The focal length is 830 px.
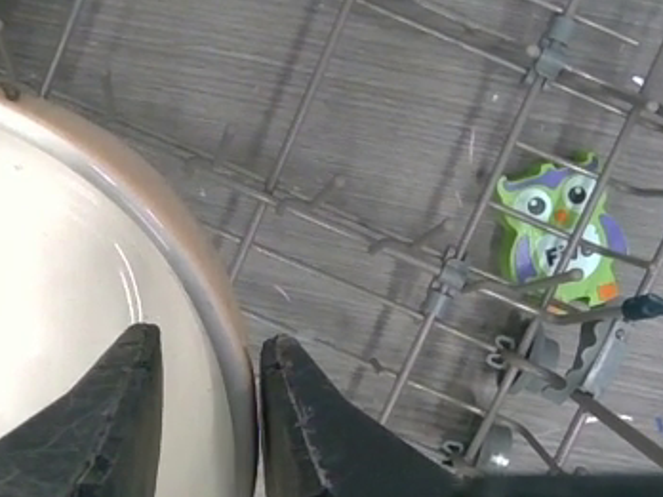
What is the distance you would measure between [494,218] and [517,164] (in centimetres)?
2.8

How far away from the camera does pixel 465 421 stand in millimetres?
414

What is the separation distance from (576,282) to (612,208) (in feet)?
0.147

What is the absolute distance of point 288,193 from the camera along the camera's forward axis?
0.398 m

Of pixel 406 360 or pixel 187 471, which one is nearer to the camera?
pixel 187 471

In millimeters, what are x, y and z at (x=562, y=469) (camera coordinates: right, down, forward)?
(112, 109, 422)

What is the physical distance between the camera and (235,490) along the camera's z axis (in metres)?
0.145

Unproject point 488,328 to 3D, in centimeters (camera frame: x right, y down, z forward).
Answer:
(7.4, 3.9, 41.1)

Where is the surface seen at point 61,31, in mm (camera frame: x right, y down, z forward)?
(-128, -104, 380)

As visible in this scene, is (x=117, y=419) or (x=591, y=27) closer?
(x=117, y=419)

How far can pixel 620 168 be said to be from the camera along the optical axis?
1.354ft

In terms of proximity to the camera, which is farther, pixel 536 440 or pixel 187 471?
pixel 536 440

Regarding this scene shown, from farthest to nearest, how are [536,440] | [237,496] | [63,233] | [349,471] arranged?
1. [536,440]
2. [63,233]
3. [237,496]
4. [349,471]

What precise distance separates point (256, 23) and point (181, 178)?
81mm

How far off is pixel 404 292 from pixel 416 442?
0.239 ft

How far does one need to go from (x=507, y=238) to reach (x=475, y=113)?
0.061 metres

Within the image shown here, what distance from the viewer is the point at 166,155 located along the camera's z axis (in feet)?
1.281

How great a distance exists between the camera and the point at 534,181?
39.2cm

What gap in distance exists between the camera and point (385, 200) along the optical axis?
0.403 meters

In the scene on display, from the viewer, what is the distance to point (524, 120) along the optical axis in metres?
0.397

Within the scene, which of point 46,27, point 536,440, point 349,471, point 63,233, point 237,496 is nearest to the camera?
point 349,471

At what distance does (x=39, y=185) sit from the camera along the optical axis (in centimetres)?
16.5

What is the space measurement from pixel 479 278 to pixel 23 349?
26.8 cm
